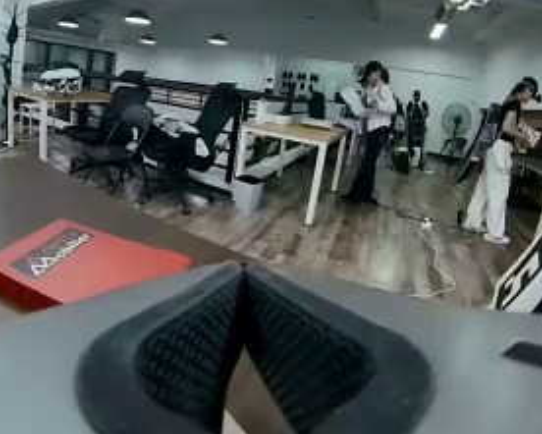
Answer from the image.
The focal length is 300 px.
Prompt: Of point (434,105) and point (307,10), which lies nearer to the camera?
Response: point (307,10)

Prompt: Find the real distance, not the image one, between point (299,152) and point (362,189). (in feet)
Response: 5.2 ft

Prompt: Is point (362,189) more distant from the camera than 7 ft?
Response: yes

